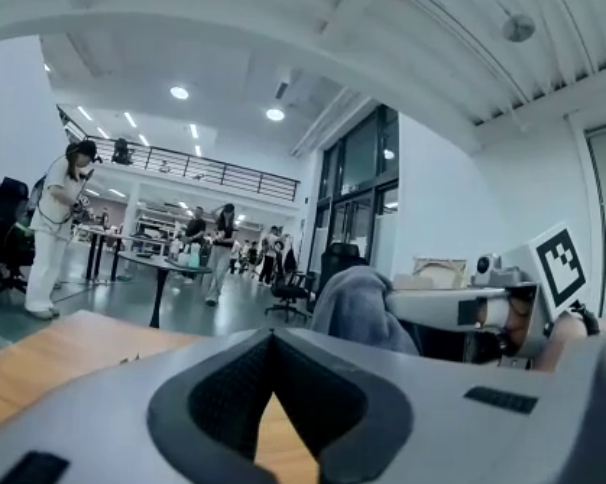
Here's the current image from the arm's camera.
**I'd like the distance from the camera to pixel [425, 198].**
277.4 centimeters

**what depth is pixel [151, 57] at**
348.0 centimeters

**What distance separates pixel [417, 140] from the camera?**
296.5 centimeters

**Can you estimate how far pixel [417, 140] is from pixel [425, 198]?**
94.9 centimeters

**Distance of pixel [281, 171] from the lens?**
684.0 centimeters

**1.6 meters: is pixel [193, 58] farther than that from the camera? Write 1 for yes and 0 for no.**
1

